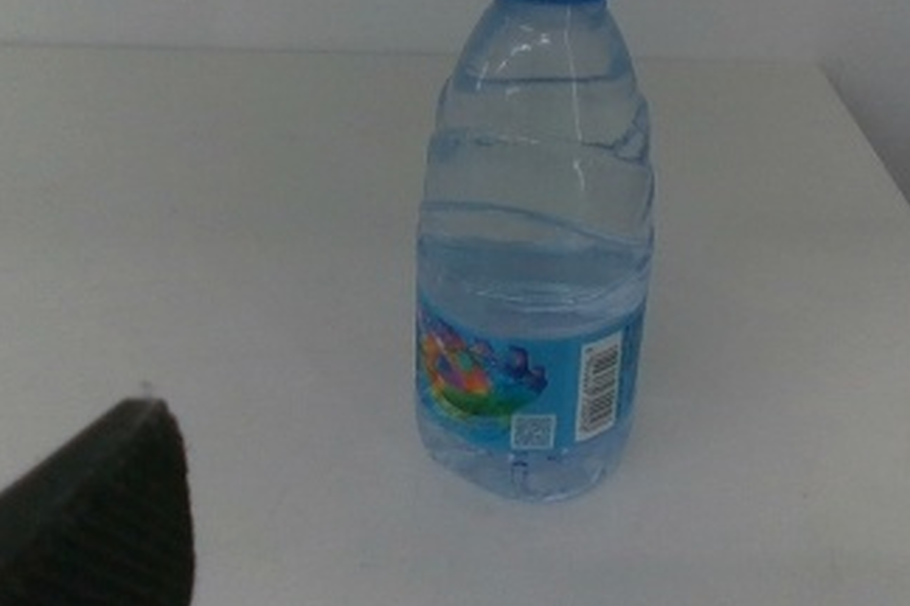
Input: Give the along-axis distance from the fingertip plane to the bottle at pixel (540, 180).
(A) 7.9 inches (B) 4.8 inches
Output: (A)
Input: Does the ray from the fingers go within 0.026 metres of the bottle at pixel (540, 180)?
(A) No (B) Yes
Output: (A)
